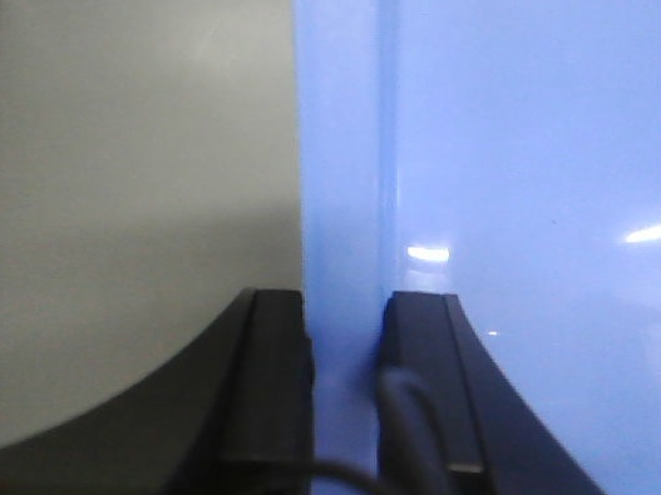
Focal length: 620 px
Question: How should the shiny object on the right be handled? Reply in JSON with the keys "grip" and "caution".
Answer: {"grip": "hold it by its raised edge", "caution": "squeeze gently and keep it level, as the smooth surface may slip"}

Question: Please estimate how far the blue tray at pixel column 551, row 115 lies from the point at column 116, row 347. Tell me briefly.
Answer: I'd say 90.8 cm.

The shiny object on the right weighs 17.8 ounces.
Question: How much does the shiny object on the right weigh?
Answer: 17.8 ounces

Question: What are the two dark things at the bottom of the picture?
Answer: The gripper's fingers

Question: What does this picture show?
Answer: Two black gripper fingers are at the edge of a shiny light blue object, with a plain greyish surface to the left.

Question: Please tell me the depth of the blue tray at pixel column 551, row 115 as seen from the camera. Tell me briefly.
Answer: Around 17.9 cm.

